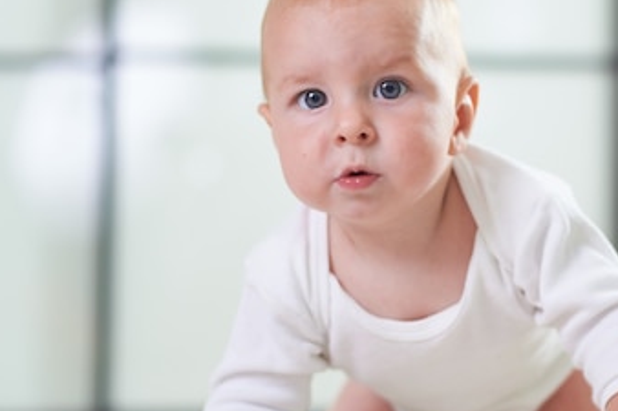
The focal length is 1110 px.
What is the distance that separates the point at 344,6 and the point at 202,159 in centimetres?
138

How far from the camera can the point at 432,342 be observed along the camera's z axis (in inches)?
47.4

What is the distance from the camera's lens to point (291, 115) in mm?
1126

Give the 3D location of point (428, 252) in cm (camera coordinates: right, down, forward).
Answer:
(13, 5, 124)

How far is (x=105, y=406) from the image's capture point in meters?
2.40

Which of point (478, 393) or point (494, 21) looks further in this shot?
point (494, 21)

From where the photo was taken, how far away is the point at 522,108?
7.91 ft

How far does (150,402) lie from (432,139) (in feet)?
4.87

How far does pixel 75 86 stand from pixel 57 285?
44cm

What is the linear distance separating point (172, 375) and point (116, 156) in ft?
1.61

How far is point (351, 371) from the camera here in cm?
129

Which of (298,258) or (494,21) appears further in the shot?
(494,21)

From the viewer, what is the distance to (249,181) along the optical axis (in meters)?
2.42

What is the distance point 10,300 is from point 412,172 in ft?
5.10

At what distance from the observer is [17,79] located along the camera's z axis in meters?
2.45

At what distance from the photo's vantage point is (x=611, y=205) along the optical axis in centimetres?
239

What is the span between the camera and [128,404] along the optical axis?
2421mm

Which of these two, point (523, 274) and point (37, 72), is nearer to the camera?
point (523, 274)

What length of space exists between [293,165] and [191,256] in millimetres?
1332

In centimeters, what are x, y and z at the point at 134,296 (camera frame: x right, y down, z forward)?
(-38, 20, 243)

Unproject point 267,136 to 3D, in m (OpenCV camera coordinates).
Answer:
(-0.09, -0.15, 2.42)
